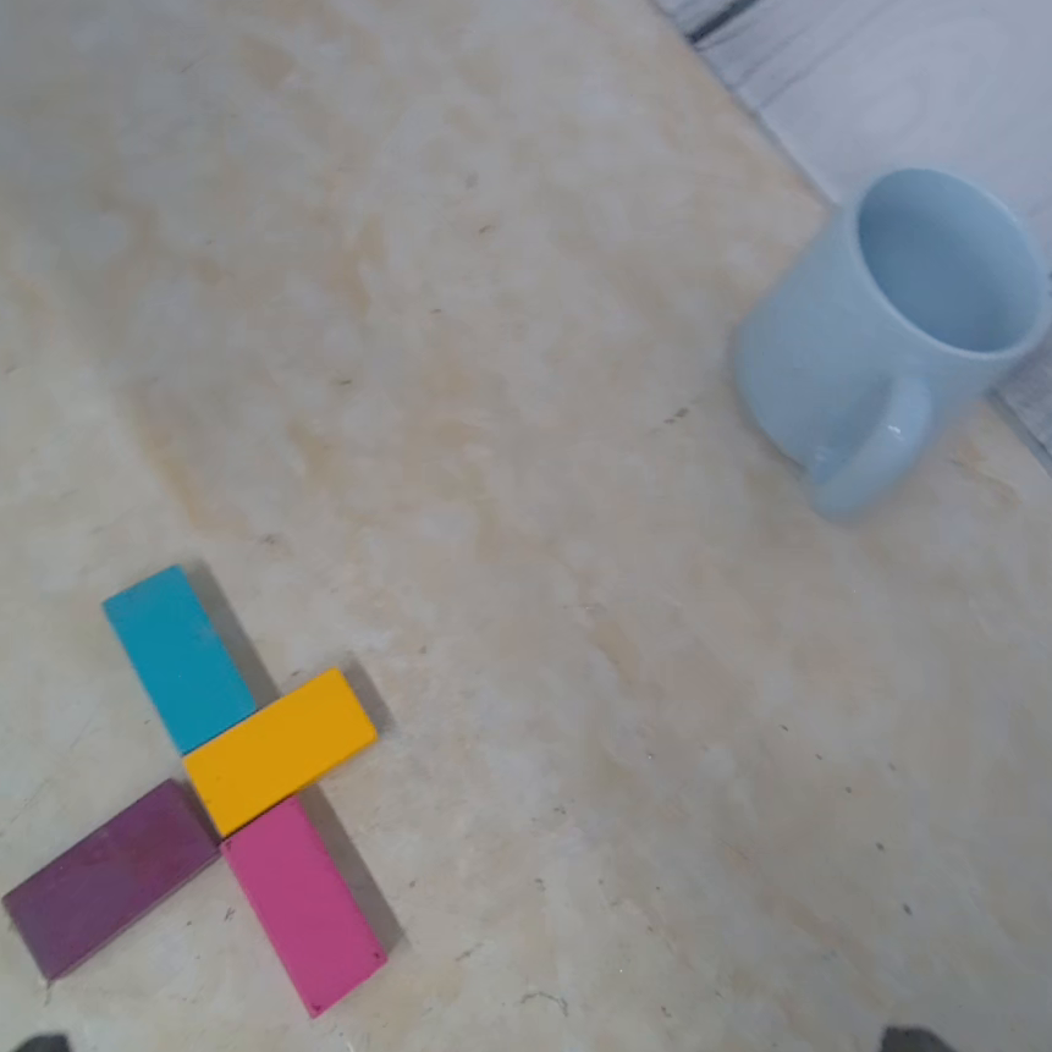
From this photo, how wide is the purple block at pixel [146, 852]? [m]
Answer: about 0.029 metres
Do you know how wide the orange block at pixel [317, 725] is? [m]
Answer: about 0.028 metres
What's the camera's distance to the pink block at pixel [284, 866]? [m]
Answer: about 0.266 metres
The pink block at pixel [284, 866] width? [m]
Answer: about 0.028 metres
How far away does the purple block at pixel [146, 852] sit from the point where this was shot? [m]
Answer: about 0.261 metres
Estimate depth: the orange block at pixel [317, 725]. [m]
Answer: about 0.282 metres
